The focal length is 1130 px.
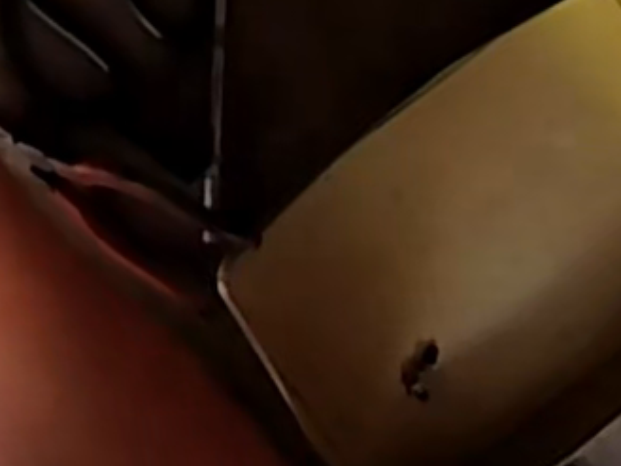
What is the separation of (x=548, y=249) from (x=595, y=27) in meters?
0.138

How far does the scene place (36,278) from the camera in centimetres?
38.9

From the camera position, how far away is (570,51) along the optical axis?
67.1cm

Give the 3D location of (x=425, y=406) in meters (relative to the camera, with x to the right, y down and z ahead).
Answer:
(0.070, 0.105, 0.703)

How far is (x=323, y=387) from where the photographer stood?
2.285ft

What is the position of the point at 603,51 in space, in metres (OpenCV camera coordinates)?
(0.175, -0.109, 0.676)

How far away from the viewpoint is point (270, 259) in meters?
0.681

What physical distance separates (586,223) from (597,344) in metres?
0.075

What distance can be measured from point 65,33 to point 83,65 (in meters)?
0.021

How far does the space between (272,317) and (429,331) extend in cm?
9.8

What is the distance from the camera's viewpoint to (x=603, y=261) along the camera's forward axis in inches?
27.67

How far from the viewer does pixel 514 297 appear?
2.300 feet

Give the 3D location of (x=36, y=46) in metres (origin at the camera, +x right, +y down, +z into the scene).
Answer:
(-0.156, -0.107, 0.640)

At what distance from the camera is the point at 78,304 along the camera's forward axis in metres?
0.391

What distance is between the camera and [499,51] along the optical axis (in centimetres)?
67.2

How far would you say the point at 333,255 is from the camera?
685mm

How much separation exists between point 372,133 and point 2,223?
1.069ft
